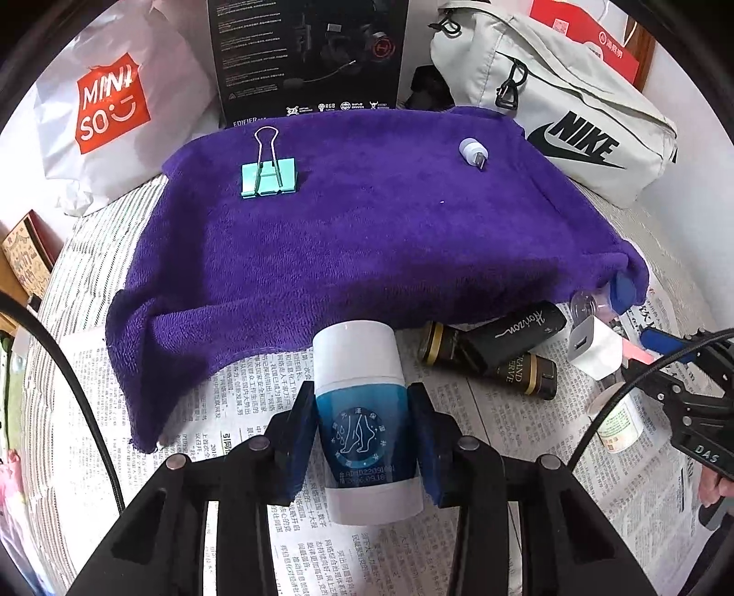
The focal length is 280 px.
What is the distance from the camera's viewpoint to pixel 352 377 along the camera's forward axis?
0.096 metres

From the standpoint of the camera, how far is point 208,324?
0.102 metres

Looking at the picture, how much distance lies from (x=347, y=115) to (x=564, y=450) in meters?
0.302

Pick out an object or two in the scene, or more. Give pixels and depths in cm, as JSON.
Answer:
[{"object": "blue-and-white stick", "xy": [364, 425], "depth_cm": 8.8}, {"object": "purple towel", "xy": [367, 229], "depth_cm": 17.2}]

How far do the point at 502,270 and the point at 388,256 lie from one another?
0.067m

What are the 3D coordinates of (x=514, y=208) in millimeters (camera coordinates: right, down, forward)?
(126, -91, 196)

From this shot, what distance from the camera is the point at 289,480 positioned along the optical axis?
67 mm

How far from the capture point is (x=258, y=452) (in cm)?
7.2

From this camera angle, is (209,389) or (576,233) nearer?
(209,389)

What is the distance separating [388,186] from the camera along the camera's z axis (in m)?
0.197

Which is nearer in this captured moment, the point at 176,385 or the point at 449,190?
the point at 176,385

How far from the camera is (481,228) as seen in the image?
17.9cm

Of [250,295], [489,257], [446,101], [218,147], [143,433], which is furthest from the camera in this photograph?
[446,101]

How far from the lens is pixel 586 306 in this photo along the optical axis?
0.465ft

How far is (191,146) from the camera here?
0.593 ft

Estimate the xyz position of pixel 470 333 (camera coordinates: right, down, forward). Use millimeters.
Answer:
(49, 7, 121)

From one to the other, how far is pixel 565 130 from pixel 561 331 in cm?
24.8

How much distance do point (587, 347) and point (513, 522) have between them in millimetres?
100
